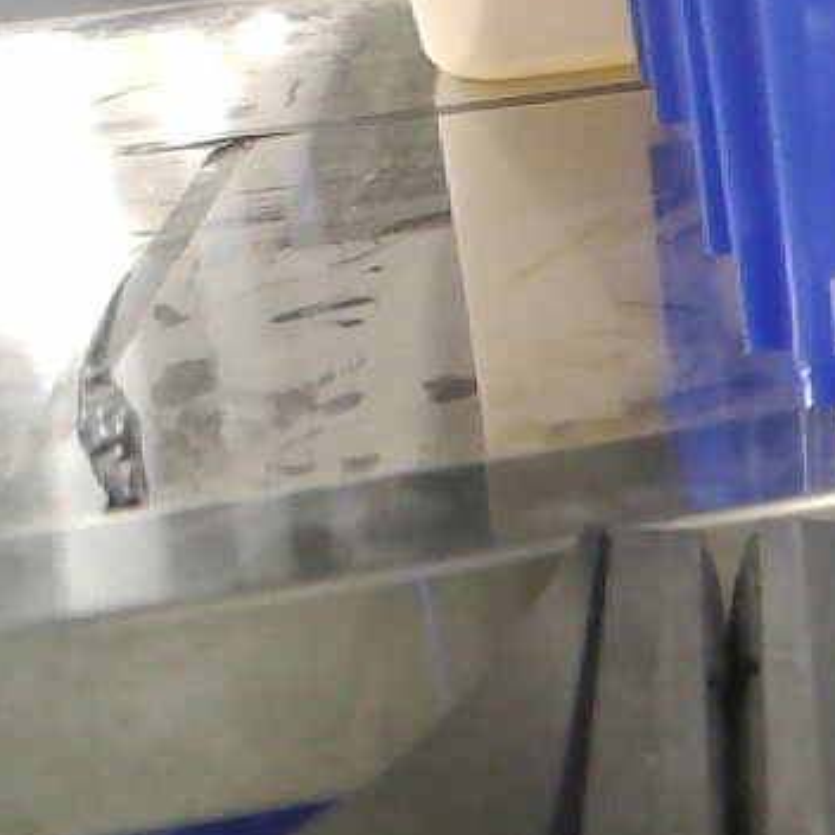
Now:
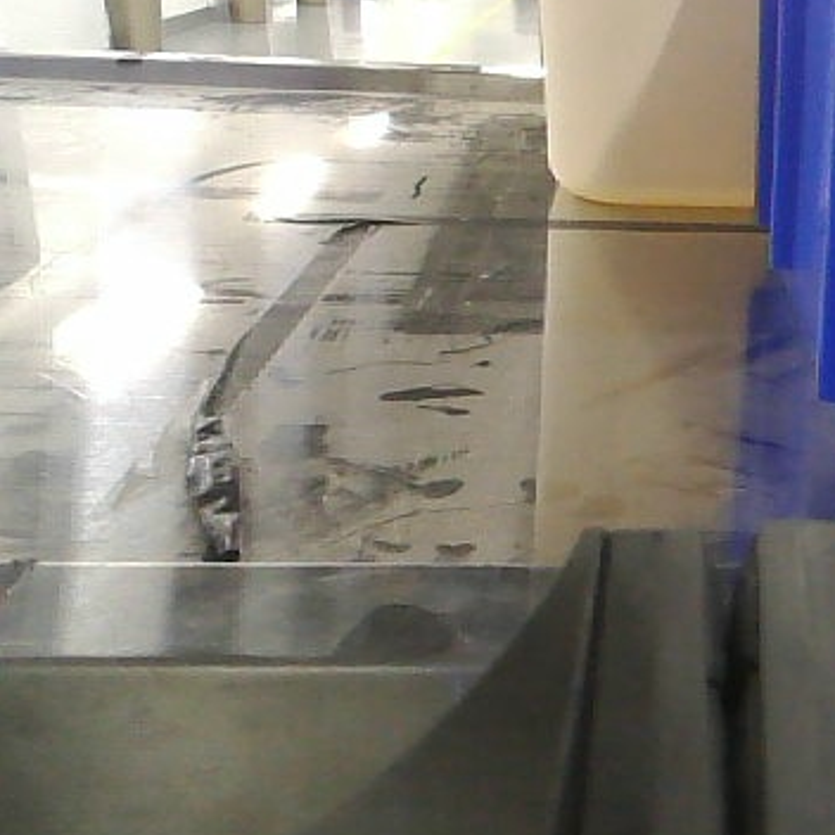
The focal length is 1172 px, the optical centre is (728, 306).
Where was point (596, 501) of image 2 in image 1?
[501, 391]
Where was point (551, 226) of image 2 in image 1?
[433, 114]
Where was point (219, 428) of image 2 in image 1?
[108, 376]
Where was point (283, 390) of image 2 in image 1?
[170, 328]
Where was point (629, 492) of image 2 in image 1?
[533, 376]
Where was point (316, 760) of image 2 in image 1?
[240, 691]
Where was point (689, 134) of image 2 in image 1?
out of view
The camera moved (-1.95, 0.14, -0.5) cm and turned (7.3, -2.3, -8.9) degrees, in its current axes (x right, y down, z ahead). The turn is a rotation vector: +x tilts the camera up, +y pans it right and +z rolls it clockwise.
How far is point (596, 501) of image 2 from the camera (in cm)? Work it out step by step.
Same point in image 1: (501, 391)
Lens distortion: small
With the camera's turn undone = (501, 391) rotated by (-7.3, 2.3, 8.9) degrees = (524, 508)
Disparity in x = 524 − 596 = -72 px
Pixels from centre = 524 − 728 = -204 px
Depth = (focal length × move right − pixels from centre × move ahead) / disparity = (1172 × (-1.95) − (-204) × (-0.5)) / (-72) = (-2285.4 − 102) / (-72) = -2387.4 / (-72) = 33.2 cm
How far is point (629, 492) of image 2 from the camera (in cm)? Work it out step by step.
Same point in image 1: (533, 376)
Lens distortion: small
With the camera's turn undone = (533, 376) rotated by (-7.3, 2.3, 8.9) degrees = (558, 498)
Disparity in x = 558 − 629 = -71 px
Pixels from centre = 558 − 728 = -170 px
Depth = (focal length × move right − pixels from centre × move ahead) / disparity = (1172 × (-1.95) − (-170) × (-0.5)) / (-71) = (-2285.4 − 85) / (-71) = -2370.4 / (-71) = 33.4 cm
